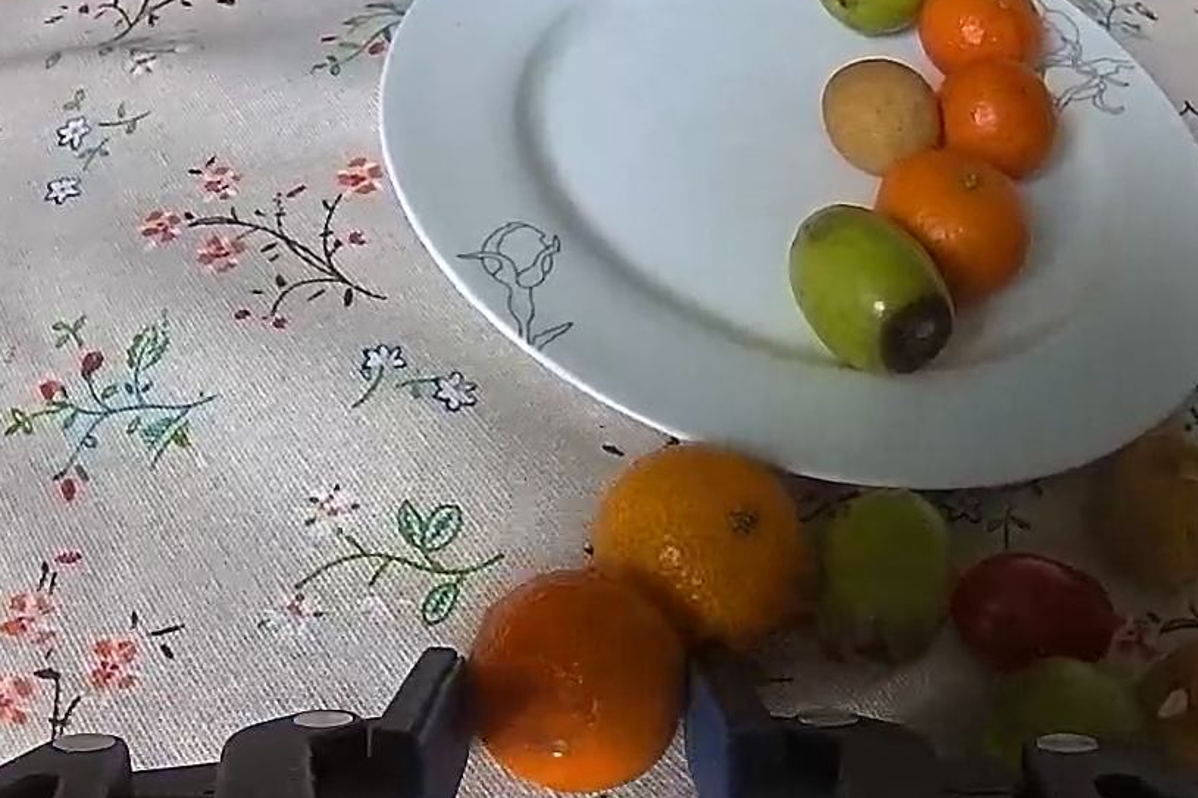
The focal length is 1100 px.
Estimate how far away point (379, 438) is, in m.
0.197
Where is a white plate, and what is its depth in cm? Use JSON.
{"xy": [610, 152], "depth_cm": 24.3}
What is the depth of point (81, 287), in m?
0.216
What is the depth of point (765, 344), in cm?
21.1
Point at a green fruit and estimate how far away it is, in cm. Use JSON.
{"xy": [872, 299], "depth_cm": 19.1}
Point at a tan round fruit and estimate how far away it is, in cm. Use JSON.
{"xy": [879, 112], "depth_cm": 23.0}
